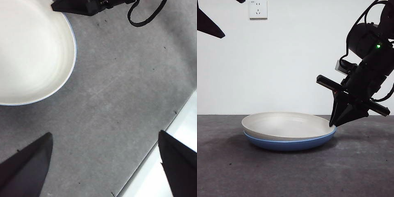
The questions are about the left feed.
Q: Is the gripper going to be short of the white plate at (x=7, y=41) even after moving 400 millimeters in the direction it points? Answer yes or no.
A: No.
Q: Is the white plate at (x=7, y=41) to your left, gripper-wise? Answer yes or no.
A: Yes.
